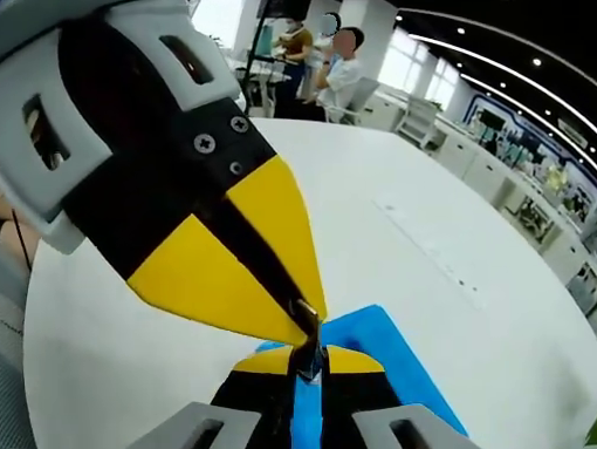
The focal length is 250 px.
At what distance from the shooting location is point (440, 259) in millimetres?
376

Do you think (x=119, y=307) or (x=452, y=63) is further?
(x=452, y=63)

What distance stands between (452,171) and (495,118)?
246.6cm

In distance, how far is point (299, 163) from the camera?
20.14 inches

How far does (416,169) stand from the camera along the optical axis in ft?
2.278

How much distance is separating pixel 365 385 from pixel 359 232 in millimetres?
321

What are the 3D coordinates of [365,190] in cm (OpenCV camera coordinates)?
(13.8, -7.0, 49.1)

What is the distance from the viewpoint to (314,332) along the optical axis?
0.071 meters

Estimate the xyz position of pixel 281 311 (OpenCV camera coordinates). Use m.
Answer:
(-0.005, 0.023, 0.062)

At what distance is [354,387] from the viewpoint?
6.8 centimetres

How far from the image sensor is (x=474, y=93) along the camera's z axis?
4.240m

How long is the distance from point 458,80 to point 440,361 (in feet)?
21.332

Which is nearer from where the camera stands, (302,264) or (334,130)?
(302,264)

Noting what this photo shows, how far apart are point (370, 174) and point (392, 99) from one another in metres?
2.882

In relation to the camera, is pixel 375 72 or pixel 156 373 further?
pixel 375 72

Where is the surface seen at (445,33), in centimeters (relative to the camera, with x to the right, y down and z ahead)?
(262.3, -347.8, 286.1)

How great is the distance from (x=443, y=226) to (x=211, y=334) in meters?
0.480

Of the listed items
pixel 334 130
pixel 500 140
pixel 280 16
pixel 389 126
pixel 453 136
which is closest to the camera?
pixel 334 130

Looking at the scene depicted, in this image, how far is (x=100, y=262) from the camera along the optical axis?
0.219 m

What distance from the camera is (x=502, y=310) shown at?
0.309m

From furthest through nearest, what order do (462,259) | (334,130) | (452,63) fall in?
1. (452,63)
2. (334,130)
3. (462,259)

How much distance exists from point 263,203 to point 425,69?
5948 mm

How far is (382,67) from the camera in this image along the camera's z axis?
378.4cm
